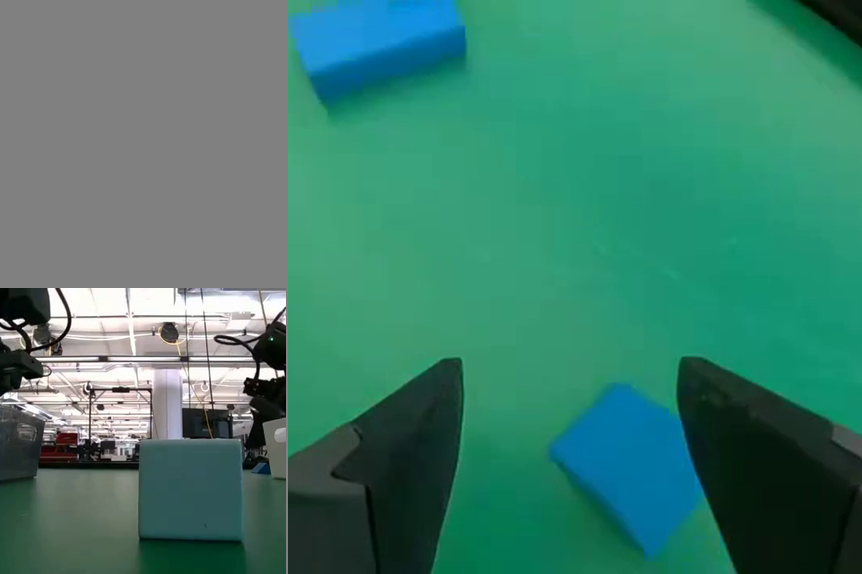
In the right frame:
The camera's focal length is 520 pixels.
[request] Before grasping the blue block at pixel column 631, row 467, does the gripper need to go left? Reply YES or NO.
[reply] NO
[request] How far does the hand have to reach forward to get level with the blue block at pixel column 631, row 467 (cm)? Number only.
[reply] 2.0
[request] Check the wrist cam and decide if the hand goes up or down to aim at the blue block at pixel column 631, row 467.
[reply] down
